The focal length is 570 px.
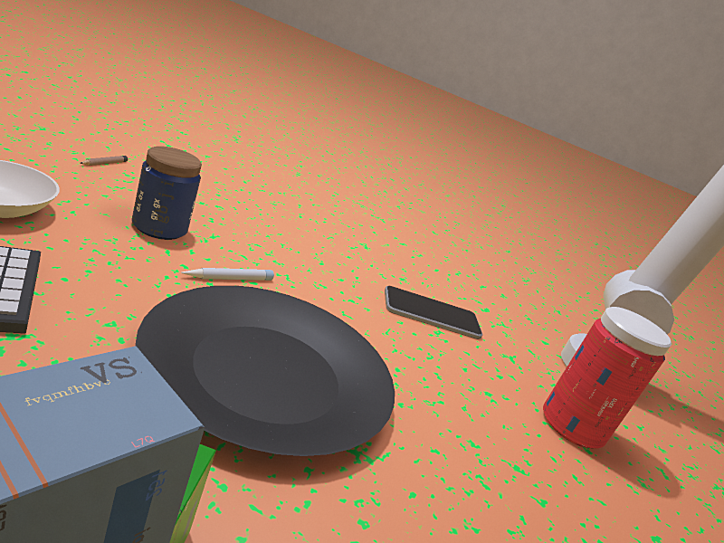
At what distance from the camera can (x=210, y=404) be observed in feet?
1.64

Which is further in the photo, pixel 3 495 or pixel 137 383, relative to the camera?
pixel 137 383

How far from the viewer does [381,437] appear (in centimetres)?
55.3

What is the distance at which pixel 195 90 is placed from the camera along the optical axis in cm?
150.0

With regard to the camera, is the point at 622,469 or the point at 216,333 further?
the point at 622,469

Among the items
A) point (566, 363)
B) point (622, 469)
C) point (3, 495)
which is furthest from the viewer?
point (566, 363)

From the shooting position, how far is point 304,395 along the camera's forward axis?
56.1cm

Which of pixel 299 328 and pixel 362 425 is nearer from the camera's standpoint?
pixel 362 425

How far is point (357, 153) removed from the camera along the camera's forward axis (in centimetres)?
150.7

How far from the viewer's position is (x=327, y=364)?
0.62 meters

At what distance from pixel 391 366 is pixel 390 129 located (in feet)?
4.68

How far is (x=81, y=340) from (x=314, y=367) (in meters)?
0.23

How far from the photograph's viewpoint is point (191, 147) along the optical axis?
1.10 meters

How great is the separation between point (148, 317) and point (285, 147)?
0.83 m

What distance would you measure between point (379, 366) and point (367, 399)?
0.06 m

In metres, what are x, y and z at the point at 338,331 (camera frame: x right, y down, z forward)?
(-0.028, 0.069, 0.661)

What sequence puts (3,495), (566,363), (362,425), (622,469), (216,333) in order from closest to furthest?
(3,495) < (362,425) < (216,333) < (622,469) < (566,363)

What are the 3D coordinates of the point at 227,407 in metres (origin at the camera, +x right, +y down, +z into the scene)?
(-0.119, 0.121, 0.510)

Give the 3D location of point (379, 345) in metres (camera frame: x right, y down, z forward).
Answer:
(0.022, 0.090, 0.701)

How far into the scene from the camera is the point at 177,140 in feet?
3.61

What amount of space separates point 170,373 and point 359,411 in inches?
7.09

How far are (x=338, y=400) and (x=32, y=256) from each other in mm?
346

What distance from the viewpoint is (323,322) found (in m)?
0.67
